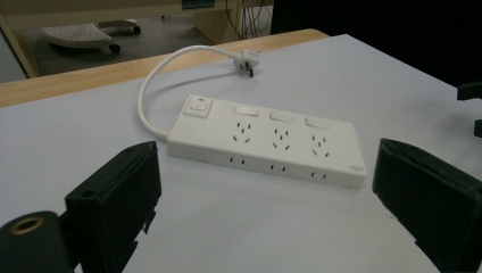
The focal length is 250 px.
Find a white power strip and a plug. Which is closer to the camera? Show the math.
White power strip: at (227, 133), depth ≈ 27.3 cm
Plug: at (247, 58), depth ≈ 38.8 cm
Comparison: 27.3 < 38.8
Answer: white power strip
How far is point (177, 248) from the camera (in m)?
0.204
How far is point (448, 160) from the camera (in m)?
0.320
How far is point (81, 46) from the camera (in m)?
1.547
